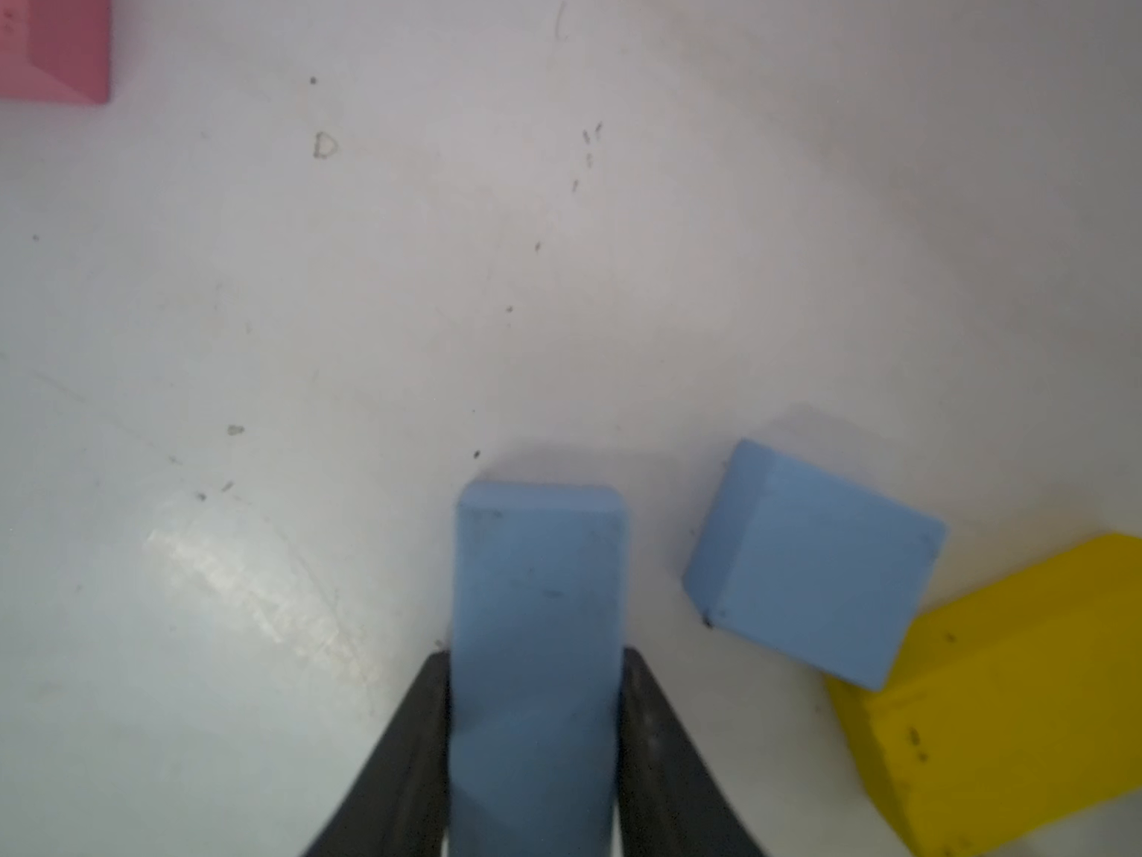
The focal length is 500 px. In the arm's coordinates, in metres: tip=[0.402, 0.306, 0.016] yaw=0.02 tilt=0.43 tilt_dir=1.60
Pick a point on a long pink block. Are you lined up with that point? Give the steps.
Long pink block: pixel (7, 34)
Going straight down, the gripper lands at: (531, 685)
Error right in the picture ≈ -0.083 m
Error up in the picture ≈ 0.104 m
Picture right, in the arm's axes = (cos(yaw), sin(yaw)) = (cos(0.02), sin(0.02)) = (1.000, 0.020)
Picture up, in the arm's axes = (-sin(yaw), cos(yaw)) = (-0.020, 1.000)
Move = error right × picture right + error up × picture up = -0.083 × (1.000, 0.020) + 0.104 × (-0.020, 1.000) = (-0.085, 0.102) m
Target = tip + move = (0.402, 0.306) + (-0.085, 0.102) = (0.317, 0.408) m
Distance to move = √((-0.085)² + 0.102²) = 0.133 m
Lined up (within 0.02 m)? 0.133 ≥ 0.02, so no
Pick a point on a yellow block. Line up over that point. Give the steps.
Yellow block: pixel (1075, 680)
Going straight down, the gripper lands at: (531, 685)
Error right in the picture ≈ 0.090 m
Error up in the picture ≈ 0.008 m
Picture right, in the arm's axes = (cos(yaw), sin(yaw)) = (cos(0.02), sin(0.02)) = (1.000, 0.020)
Picture up, in the arm's axes = (-sin(yaw), cos(yaw)) = (-0.020, 1.000)
Move = error right × picture right + error up × picture up = 0.090 × (1.000, 0.020) + 0.008 × (-0.020, 1.000) = (0.090, 0.010) m
Target = tip + move = (0.402, 0.306) + (0.090, 0.010) = (0.492, 0.316) m
Distance to move = √(0.090² + 0.010²) = 0.091 m
Already lined up (within 0.02 m)? 0.091 ≥ 0.02, so no
